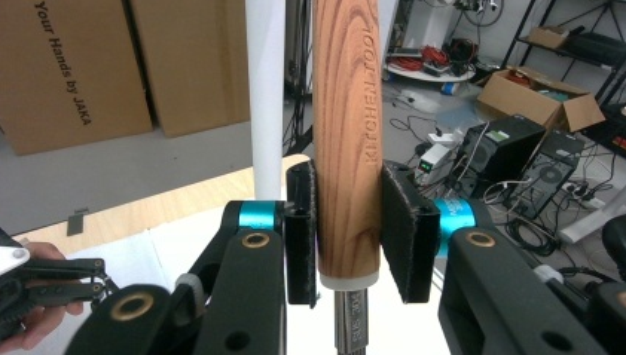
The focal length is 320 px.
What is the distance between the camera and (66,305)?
269mm

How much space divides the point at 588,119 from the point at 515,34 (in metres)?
1.058

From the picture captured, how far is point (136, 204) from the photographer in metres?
0.571

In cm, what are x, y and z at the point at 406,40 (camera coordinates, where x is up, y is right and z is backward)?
(119.5, 81.9, -280.7)

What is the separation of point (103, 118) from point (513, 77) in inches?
106.43

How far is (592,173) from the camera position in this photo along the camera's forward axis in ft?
6.288

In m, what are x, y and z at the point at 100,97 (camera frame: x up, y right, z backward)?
(0.400, -1.058, -1.598)

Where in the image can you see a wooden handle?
(347, 140)

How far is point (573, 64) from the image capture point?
2469 mm

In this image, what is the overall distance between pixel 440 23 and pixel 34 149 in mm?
2853

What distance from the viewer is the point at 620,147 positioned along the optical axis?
2206 mm

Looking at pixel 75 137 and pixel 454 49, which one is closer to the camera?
pixel 75 137

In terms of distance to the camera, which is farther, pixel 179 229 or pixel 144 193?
pixel 144 193

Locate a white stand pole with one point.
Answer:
(265, 94)

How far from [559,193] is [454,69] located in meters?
1.432

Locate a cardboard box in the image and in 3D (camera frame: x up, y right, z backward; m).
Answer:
[61, 69], at (0.490, -1.134, -1.447)

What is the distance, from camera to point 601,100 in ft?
7.488

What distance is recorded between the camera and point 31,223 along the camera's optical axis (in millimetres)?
1284

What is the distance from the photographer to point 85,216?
0.541 meters
